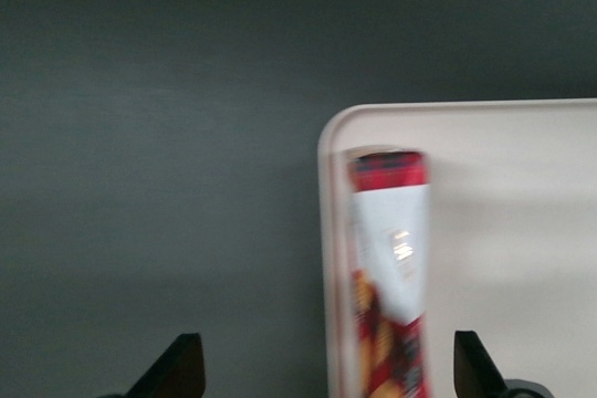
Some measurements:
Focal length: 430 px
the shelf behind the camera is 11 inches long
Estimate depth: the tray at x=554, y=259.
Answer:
34.5 cm
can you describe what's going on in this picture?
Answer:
a gripper is over a dark surface with a pale tray on the right. a blurry red and white package lies along the tray's left edge, and the gripper's two black fingers poke in at the bottom.
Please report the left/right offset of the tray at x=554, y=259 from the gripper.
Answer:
right by 17.3 cm
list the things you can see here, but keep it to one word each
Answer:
tray, package, table, gripper
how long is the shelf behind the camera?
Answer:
the shelf is 11 inches long.
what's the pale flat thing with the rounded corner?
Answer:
a light-coloured tray
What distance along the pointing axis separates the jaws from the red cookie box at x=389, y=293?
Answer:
7.5 cm
